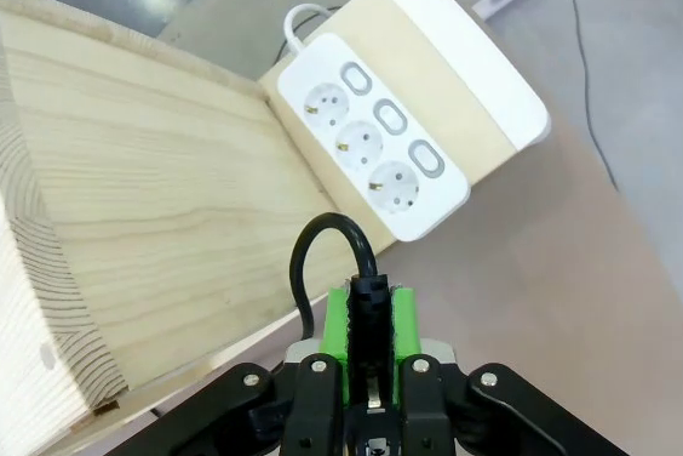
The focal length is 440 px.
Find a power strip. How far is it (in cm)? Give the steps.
Pixel: (377, 137)
Opposite edges: (337, 164), (405, 107)
Apparent span = sqrt((405 - 337)^2 + (164 - 107)^2) = 89 px
Real span: about 6.9 cm
Depth = focal length * real span / apparent span = 440 * 6.9 / 89 = 34.1 cm
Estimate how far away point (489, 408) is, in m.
0.089
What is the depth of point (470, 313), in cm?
39.3
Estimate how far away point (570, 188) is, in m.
0.366
